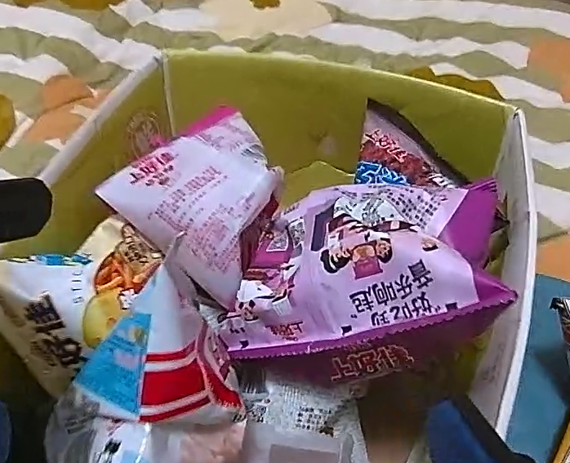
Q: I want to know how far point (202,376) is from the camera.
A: around 0.156 m
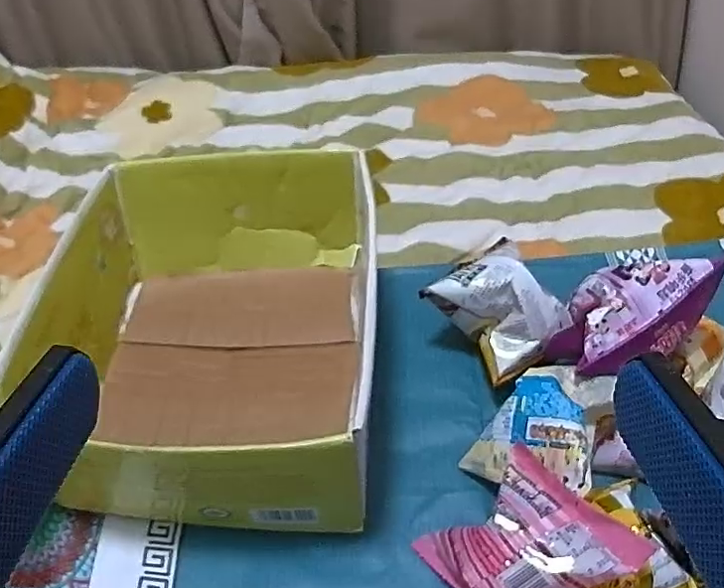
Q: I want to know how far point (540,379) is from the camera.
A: around 0.443 m
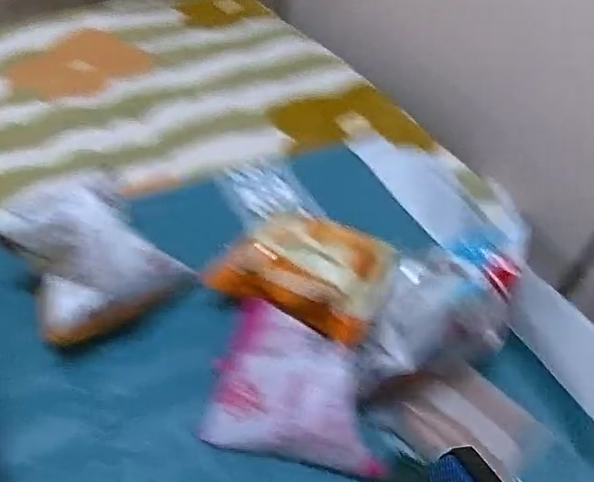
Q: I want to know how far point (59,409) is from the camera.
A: around 0.345 m
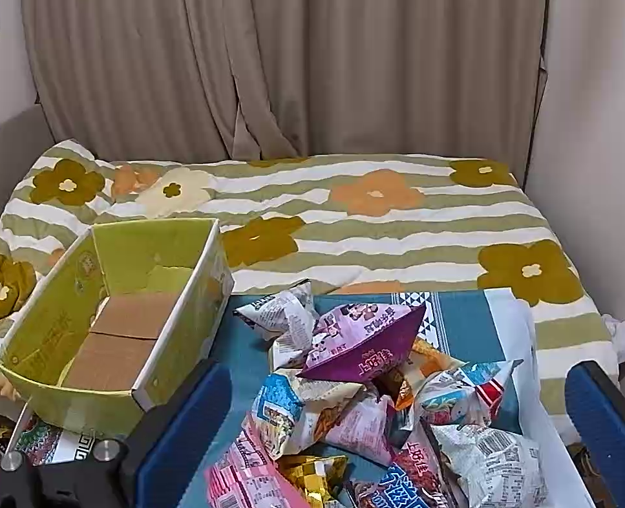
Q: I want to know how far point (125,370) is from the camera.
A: around 0.500 m
